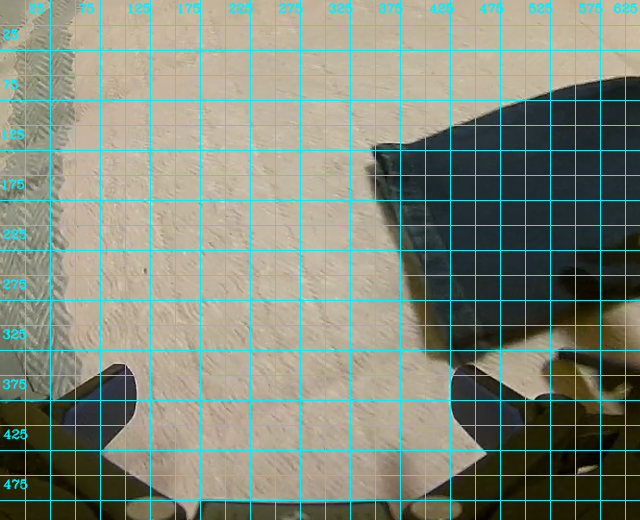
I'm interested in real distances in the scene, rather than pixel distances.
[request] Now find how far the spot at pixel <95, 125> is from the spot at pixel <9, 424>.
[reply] About 13 inches
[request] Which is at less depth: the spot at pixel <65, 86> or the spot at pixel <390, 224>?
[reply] The spot at pixel <390, 224>
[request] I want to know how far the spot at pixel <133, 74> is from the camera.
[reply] About 15 inches
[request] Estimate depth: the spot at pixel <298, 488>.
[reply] About 8 inches
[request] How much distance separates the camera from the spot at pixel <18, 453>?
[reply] About 3 inches
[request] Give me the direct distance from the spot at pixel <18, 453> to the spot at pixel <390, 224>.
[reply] About 9 inches
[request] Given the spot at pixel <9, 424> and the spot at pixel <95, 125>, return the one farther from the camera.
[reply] The spot at pixel <95, 125>
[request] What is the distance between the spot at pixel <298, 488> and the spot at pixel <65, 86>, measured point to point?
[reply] About 15 inches
